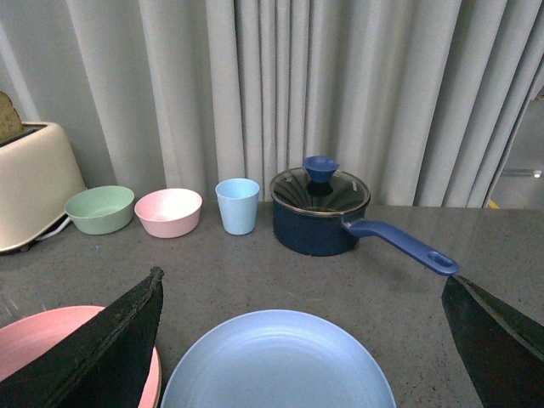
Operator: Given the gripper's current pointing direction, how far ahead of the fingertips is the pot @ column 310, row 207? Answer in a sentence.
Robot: The gripper's remaining advance to be level with the pot @ column 310, row 207 is 39.2 cm.
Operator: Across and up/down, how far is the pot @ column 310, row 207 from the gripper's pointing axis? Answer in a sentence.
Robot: Aligning the claw with the pot @ column 310, row 207 in the gripper's frame takes 5.2 cm to the right and 20.0 cm down.
